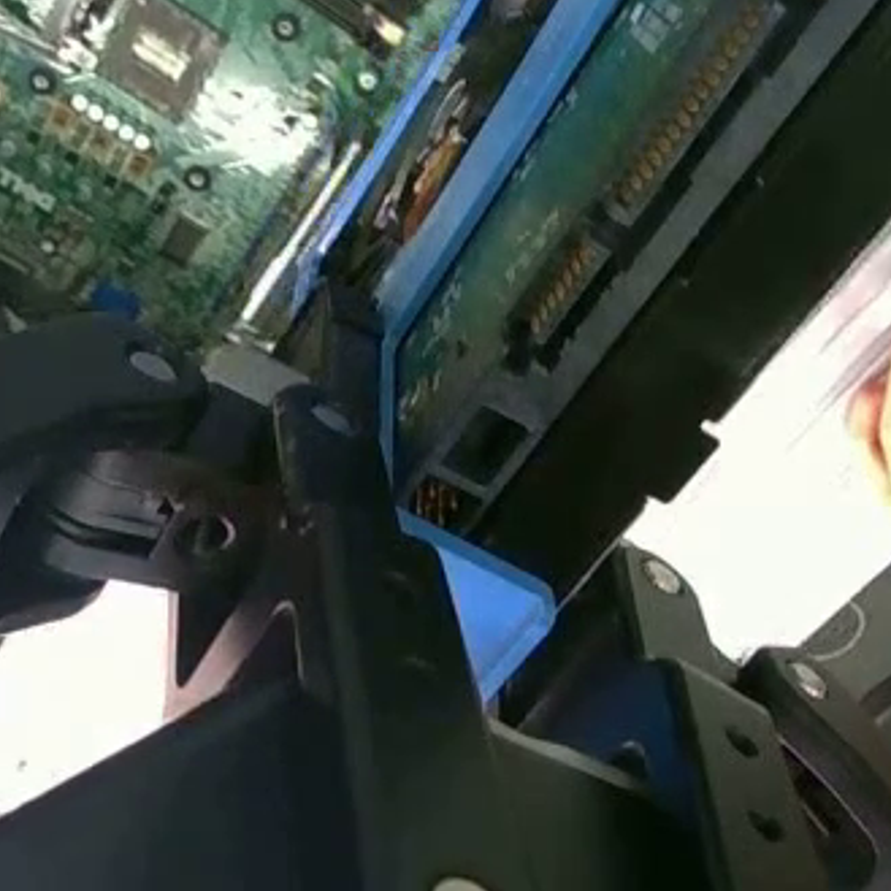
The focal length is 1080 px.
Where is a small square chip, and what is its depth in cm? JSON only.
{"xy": [161, 55], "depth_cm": 43.7}
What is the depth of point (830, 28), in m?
0.098
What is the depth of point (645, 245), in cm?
11.0
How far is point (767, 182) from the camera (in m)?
0.105
